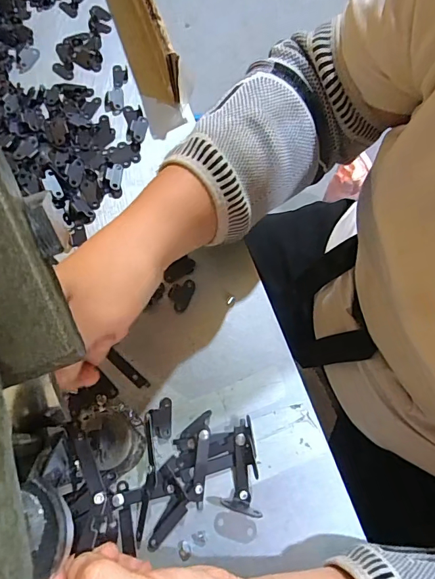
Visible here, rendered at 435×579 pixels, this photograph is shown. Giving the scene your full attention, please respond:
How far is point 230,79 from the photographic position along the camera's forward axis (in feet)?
5.773

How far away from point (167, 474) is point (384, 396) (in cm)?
23.8

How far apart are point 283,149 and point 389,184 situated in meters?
0.078

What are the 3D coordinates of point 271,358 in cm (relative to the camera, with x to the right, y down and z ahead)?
(4.2, 5.4, 32.6)

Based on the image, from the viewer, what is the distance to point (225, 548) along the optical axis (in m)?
0.283

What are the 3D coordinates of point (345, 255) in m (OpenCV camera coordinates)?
(0.143, -0.038, 0.457)

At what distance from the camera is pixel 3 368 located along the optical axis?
0.166 meters

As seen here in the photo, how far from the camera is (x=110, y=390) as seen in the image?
319 millimetres

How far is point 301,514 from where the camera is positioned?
0.949 ft

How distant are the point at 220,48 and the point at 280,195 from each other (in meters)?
1.582

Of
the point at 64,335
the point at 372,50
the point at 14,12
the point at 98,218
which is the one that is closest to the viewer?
the point at 64,335

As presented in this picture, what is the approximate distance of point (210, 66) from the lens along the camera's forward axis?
65.13 inches

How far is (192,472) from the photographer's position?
295 millimetres

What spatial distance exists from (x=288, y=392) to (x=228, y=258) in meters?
0.120

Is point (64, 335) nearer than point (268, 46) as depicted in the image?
Yes

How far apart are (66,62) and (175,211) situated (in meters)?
0.298

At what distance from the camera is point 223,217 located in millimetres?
284

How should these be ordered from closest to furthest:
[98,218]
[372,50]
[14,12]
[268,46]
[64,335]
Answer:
[64,335], [372,50], [98,218], [14,12], [268,46]

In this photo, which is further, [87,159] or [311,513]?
[87,159]

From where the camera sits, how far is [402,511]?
45.1 centimetres

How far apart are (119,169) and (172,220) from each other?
16.5 centimetres

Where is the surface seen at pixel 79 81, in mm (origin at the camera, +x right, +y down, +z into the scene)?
(-143, -217, 429)

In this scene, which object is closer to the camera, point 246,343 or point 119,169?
point 246,343
